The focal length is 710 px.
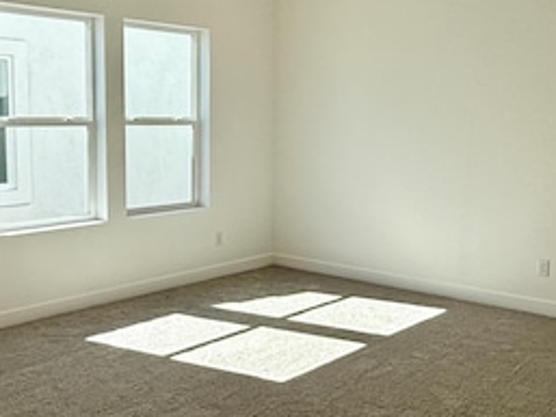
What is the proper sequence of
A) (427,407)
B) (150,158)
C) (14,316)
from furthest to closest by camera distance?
(150,158) > (14,316) > (427,407)

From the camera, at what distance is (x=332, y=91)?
20.2 feet

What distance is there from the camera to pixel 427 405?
3.53 meters

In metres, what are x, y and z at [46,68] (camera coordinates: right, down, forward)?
(-1.65, -1.01, 4.90)

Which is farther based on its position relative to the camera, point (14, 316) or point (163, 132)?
point (163, 132)

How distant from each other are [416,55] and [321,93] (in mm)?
963

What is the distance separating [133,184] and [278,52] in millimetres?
1938

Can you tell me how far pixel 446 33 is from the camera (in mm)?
5424

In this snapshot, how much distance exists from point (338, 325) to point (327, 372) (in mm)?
897

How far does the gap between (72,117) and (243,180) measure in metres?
1.83

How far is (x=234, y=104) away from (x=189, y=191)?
2.86ft

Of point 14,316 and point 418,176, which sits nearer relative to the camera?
point 14,316

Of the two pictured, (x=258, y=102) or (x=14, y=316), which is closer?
(x=14, y=316)

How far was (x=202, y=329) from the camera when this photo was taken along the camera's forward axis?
15.3ft

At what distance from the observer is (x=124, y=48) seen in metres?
5.26

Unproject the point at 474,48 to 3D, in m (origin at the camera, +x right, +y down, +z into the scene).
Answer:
(1.45, -1.20, 5.31)

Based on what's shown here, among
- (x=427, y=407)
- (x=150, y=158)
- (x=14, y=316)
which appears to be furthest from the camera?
(x=150, y=158)

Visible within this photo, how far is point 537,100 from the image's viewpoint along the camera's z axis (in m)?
5.07

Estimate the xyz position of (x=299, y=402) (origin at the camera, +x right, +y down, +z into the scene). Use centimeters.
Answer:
(10, 95, 351)

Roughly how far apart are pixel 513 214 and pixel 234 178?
7.78 feet

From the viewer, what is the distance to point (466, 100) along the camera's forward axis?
17.7 feet

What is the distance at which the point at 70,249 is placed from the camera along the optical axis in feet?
16.4

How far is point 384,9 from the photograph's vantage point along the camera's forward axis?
18.8ft
